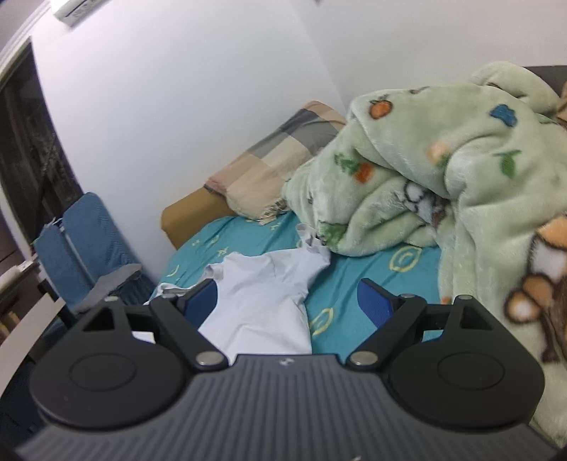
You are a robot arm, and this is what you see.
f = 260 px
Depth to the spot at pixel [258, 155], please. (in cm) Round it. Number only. 112
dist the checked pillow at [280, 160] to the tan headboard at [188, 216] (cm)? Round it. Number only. 53
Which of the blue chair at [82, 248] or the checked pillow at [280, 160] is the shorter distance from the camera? checked pillow
